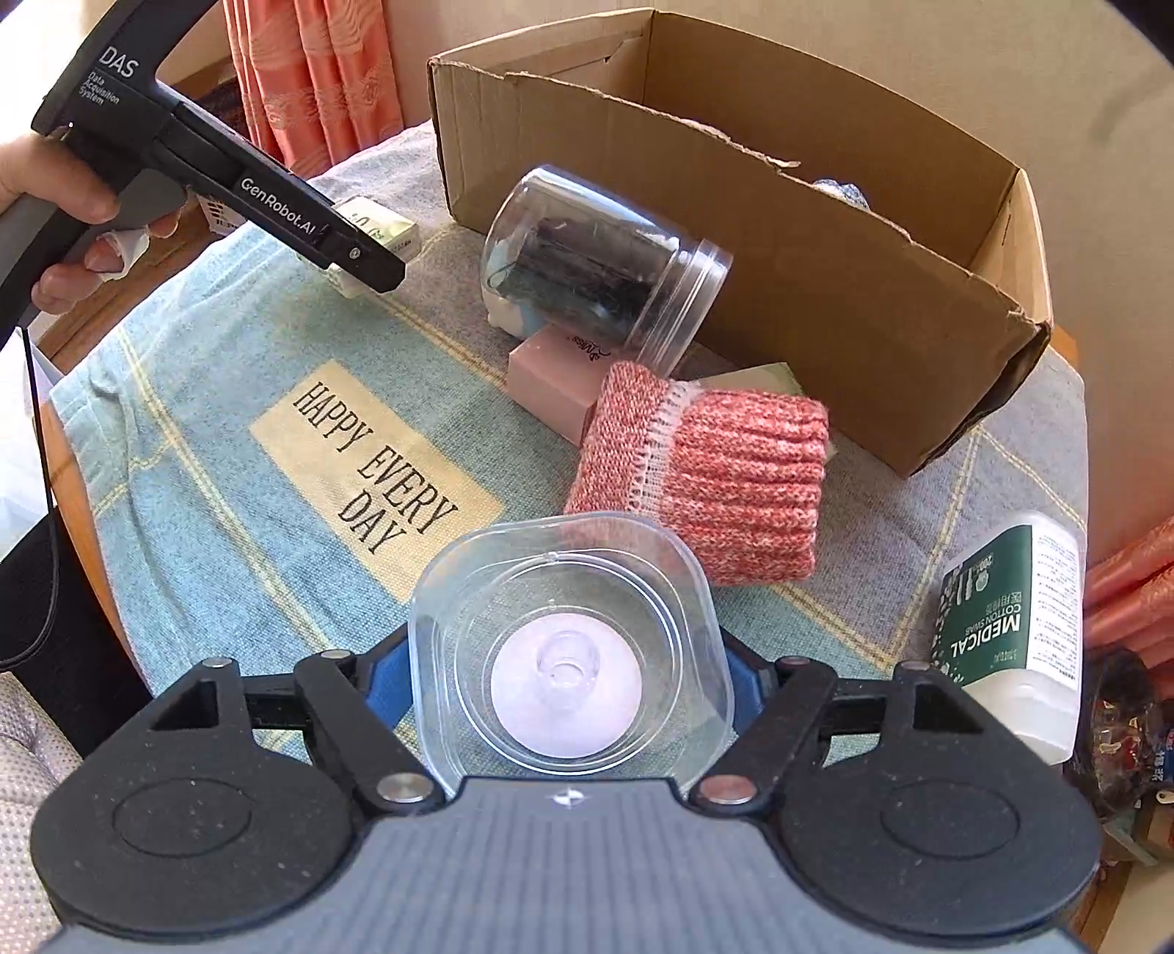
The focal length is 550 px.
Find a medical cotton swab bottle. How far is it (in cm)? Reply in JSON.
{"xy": [1013, 639], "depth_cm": 12.2}
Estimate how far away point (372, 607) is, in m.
0.183
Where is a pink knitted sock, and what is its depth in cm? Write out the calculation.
Pixel: (705, 470)
Edge pixels: (580, 454), (820, 503)
Span in pixels = √((820 − 580)² + (503 − 454)²) = 245 px
True span ≈ 7.5 cm
Depth = focal length × true span / span in pixels = 550 × 7.5 / 245 = 16.8 cm
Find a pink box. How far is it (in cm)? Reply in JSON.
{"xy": [551, 375], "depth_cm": 19.8}
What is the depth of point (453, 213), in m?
0.282
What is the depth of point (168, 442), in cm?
21.3
